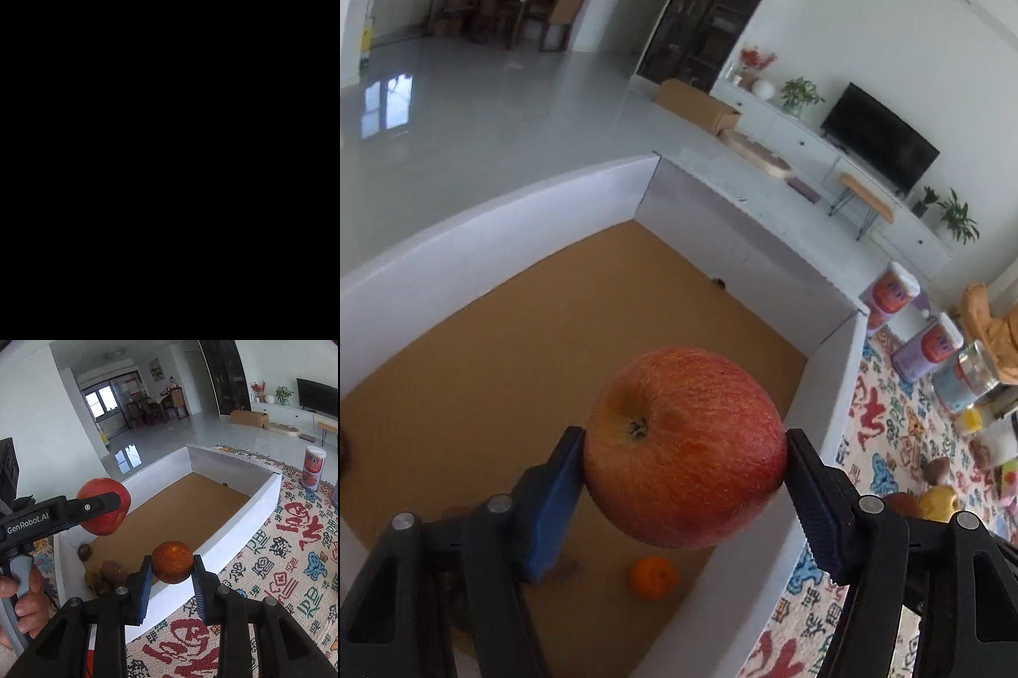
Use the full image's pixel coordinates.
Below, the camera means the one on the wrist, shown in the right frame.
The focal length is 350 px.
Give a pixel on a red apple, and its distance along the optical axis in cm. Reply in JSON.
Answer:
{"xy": [685, 450], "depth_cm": 7.7}

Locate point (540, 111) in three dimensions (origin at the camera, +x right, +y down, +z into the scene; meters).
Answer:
(-0.846, -1.388, 1.718)

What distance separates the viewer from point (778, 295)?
391mm

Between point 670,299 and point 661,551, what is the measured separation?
0.250 metres

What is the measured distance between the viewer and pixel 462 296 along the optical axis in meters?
0.257

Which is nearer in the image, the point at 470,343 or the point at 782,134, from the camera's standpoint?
the point at 470,343

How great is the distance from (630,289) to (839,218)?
2.529m

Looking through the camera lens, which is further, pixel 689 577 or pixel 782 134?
pixel 782 134

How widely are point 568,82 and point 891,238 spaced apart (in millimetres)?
2795

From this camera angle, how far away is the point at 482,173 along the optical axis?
3.985 feet

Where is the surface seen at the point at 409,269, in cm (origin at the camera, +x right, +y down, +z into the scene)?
(-17.6, -4.6, 17.9)

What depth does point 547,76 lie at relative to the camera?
213.3cm

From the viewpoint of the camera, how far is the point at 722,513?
78mm

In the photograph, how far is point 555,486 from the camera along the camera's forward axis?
77mm

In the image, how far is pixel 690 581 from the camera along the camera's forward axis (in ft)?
0.719

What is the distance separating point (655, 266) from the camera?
402 millimetres

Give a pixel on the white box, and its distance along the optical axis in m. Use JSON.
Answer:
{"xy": [774, 536], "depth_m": 0.183}

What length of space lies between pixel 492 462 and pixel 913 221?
9.521 feet
